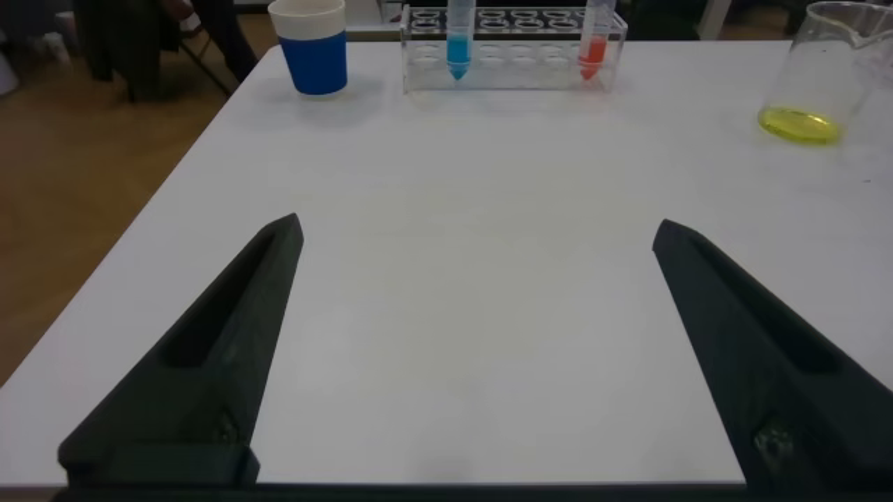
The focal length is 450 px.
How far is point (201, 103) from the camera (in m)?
2.073
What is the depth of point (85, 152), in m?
1.778
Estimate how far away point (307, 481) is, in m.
0.216
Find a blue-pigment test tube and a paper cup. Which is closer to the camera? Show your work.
Blue-pigment test tube: pixel (456, 63), depth: about 49.1 cm
Paper cup: pixel (309, 20), depth: about 43.5 cm
Comparison: 43.5 < 49.1
Closer to the camera: paper cup
